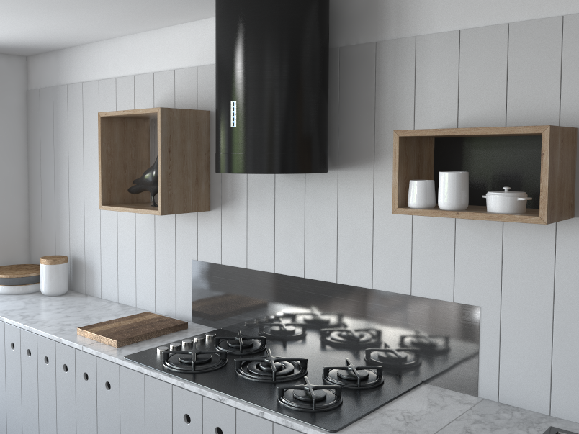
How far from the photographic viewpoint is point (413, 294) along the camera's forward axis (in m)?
2.28

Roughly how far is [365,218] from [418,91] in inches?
19.2

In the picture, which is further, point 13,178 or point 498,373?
point 13,178

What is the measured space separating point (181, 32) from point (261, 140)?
41.9 inches

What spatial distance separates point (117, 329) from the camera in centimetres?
273

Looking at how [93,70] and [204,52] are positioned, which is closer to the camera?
[204,52]

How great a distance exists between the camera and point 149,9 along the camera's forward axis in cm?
260

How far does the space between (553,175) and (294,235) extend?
1.07m

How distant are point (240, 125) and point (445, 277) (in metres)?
0.86

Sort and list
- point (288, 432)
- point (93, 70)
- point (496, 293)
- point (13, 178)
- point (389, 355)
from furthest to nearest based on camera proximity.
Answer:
point (13, 178) → point (93, 70) → point (389, 355) → point (496, 293) → point (288, 432)

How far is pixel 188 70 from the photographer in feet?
9.48

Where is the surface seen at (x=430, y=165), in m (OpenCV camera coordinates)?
(0.46, -0.17, 2.17)

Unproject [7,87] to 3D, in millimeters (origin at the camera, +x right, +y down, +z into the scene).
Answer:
(-1709, -786, 3685)

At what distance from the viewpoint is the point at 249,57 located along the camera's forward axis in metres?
2.13

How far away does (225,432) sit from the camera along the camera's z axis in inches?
82.5

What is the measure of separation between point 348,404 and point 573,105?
1.12 meters

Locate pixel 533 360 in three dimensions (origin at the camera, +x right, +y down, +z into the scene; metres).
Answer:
(0.74, 0.44, 2.06)

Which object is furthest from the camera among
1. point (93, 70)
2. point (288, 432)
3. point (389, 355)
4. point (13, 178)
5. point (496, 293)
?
point (13, 178)

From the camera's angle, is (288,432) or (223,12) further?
(223,12)

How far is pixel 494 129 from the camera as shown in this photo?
1820 mm

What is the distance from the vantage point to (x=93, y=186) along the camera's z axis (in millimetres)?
3411

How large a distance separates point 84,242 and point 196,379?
5.19 feet

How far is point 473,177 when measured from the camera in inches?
83.4
